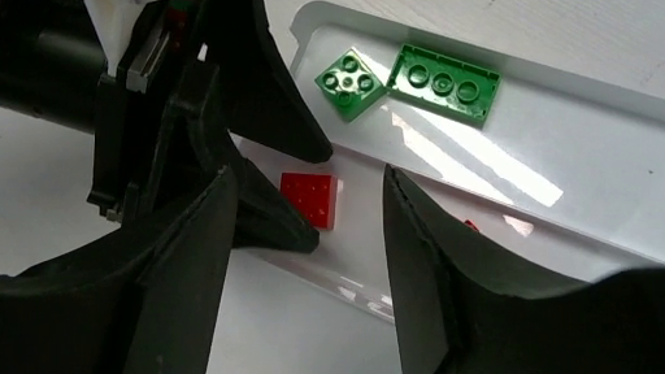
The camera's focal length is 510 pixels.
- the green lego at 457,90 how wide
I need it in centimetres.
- My estimate is 3.5 centimetres.
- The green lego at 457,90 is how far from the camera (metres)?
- That's 0.307 metres.
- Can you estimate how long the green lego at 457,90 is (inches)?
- Roughly 2.5 inches at its longest.
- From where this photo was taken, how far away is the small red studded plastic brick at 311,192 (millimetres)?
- Its depth is about 308 millimetres.
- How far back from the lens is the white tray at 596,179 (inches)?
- Roughly 11.4 inches from the viewpoint.
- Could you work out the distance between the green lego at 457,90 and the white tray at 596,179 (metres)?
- 0.094 metres or so.
